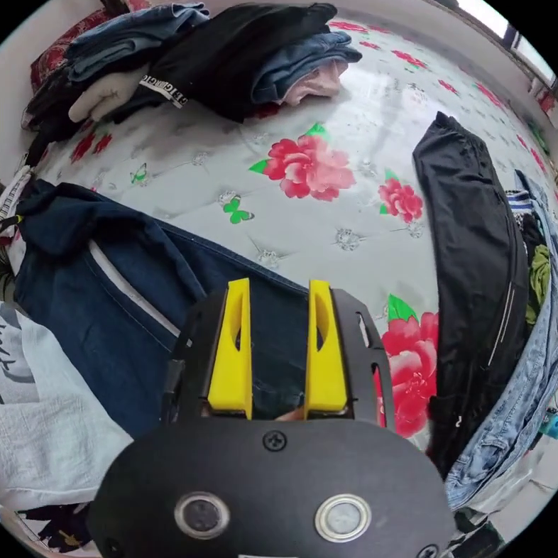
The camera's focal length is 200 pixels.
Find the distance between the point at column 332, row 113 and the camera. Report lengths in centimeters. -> 28.8
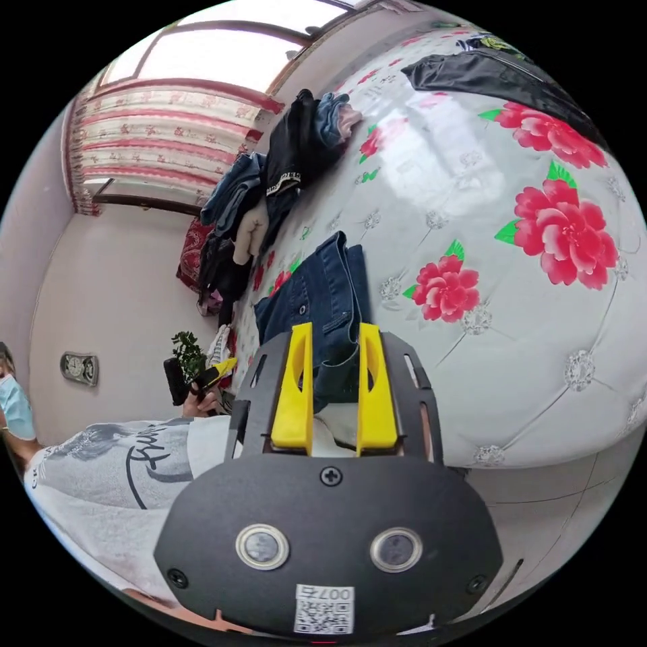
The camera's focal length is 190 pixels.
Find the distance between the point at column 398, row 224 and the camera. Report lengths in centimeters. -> 22.6
